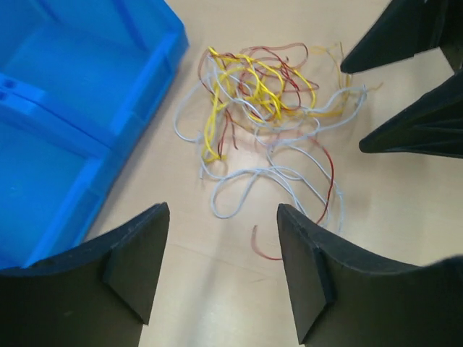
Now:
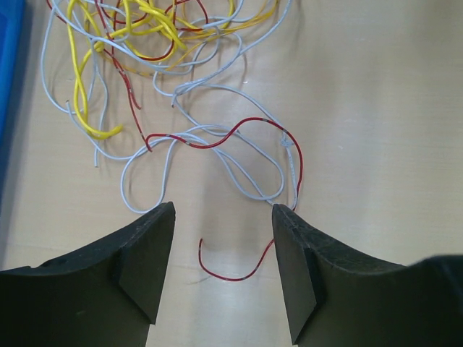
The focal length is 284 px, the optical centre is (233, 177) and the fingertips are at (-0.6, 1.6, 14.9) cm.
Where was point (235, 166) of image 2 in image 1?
[293, 198]
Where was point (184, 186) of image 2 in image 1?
[255, 206]
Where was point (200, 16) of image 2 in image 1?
[290, 102]
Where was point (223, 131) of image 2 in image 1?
[292, 176]
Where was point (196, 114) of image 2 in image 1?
[275, 161]
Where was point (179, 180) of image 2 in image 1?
[252, 201]
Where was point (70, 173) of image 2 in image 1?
[173, 180]
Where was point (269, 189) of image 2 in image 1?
[314, 218]
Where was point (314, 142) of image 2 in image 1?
[357, 198]
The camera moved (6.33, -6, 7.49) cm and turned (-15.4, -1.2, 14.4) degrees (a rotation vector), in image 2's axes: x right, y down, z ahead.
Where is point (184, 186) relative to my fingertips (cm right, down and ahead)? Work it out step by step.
In image 1: (255, 206)
Lens distortion: small
With the camera's turn undone = (255, 206) rotated by (15.4, 1.2, -14.4) degrees = (258, 123)
Parallax in x = 258 - 184 = 74 px
Pixels from centre = 258 - 233 = 25 px
Depth = (focal length × move right - pixels from centre × move ahead) / parallax = (284 × 6.33 - 25 × 7.49) / 74 = (1797.72 - 187.25) / 74 = 1610.47 / 74 = 21.8 cm
Right of the camera = (x - centre x) × depth / focal length = (184 - 233) × 21.8 / 284 = -3.8 cm
Down from the camera = (y - centre y) × depth / focal length = (186 - 177) × 21.8 / 284 = 0.7 cm
From the fingertips = (right, down, depth) - fingertips = (-3.8, 0.7, 21.8) - (-0.6, 1.6, 14.9) = (-3.2, -0.9, 6.9) cm
Would closing now pinch that exact spot? no
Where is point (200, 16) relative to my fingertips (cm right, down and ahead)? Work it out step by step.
In image 1: (290, 102)
Lens distortion: small
With the camera's turn undone = (290, 102) rotated by (15.4, 1.2, -14.4) degrees = (270, -3)
Parallax in x = 270 - 200 = 70 px
Pixels from centre = 270 - 233 = 37 px
Depth = (focal length × move right - pixels from centre × move ahead) / parallax = (284 × 6.33 - 37 × 7.49) / 70 = (1797.72 - 277.13) / 70 = 1520.59 / 70 = 21.7 cm
Right of the camera ≈ -2.6 cm
Down from the camera ≈ -12.5 cm
From the fingertips = (right, down, depth) - fingertips = (-2.6, -12.5, 21.7) - (-0.6, 1.6, 14.9) = (-2.0, -14.1, 6.8) cm
Would closing now pinch that exact spot? no
